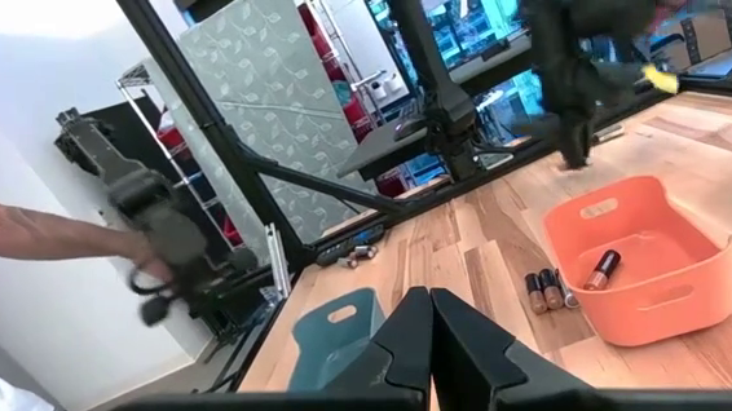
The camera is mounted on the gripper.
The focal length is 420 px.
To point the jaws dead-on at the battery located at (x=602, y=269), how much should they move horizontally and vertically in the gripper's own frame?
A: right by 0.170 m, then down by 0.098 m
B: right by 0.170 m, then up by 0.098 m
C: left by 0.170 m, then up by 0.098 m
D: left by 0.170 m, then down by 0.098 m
A: right by 0.170 m, then down by 0.098 m
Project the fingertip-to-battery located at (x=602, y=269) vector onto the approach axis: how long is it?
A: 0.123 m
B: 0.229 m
B: 0.229 m
